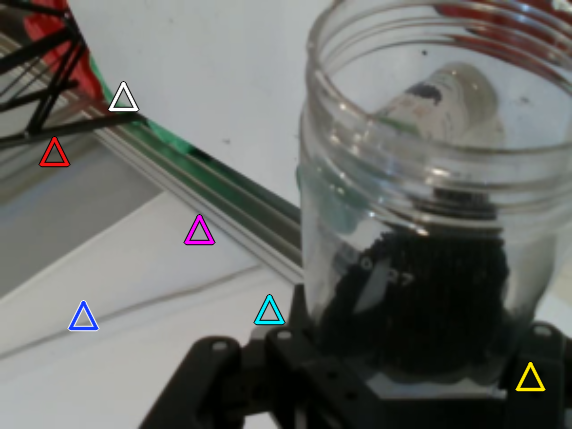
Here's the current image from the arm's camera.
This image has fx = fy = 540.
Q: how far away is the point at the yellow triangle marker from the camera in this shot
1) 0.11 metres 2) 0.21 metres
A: 1
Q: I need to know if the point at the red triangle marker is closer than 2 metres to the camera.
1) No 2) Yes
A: 2
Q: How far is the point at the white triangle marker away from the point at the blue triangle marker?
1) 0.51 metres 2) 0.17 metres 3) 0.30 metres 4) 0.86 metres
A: 3
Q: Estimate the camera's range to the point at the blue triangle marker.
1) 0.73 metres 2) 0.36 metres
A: 1
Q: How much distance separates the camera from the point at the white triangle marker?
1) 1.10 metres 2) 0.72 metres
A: 2
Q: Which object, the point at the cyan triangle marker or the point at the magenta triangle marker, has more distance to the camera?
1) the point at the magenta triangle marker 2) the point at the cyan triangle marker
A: 1
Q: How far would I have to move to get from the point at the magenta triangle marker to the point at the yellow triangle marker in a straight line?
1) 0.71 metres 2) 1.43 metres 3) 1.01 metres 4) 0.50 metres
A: 1
